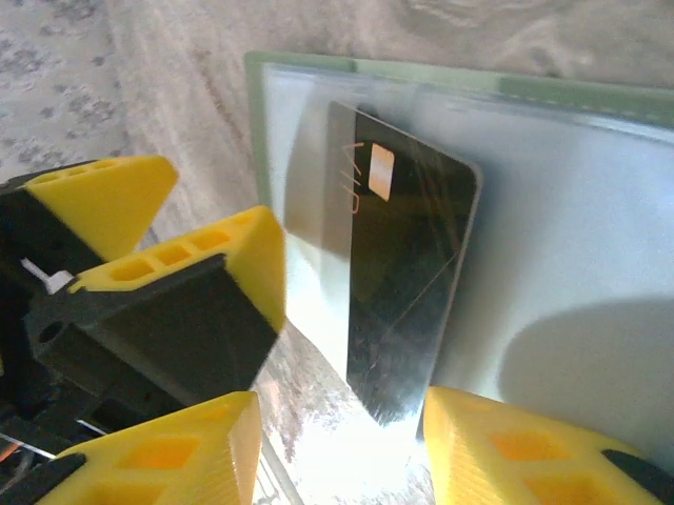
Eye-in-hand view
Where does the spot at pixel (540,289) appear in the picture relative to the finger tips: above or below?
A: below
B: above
B: above

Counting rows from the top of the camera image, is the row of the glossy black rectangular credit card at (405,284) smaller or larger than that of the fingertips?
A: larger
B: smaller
B: smaller

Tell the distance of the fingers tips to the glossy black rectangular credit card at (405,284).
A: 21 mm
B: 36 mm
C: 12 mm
B: 36 mm

